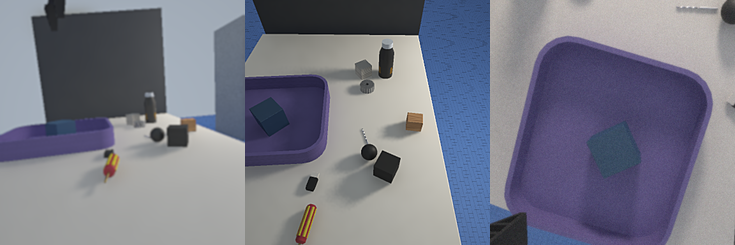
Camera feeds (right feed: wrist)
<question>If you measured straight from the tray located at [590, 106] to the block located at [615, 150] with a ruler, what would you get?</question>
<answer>Roughly 0.089 meters.</answer>
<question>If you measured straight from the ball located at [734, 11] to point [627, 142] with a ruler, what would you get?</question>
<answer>Roughly 0.228 meters.</answer>
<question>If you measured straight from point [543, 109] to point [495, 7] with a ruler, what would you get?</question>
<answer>Roughly 0.168 meters.</answer>
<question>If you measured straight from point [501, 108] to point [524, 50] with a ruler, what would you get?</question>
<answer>Roughly 0.099 meters.</answer>
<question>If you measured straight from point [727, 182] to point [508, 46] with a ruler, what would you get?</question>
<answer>Roughly 0.401 meters.</answer>
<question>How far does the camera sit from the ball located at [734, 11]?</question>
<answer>Roughly 0.359 meters.</answer>
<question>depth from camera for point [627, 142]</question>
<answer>Roughly 0.369 meters.</answer>
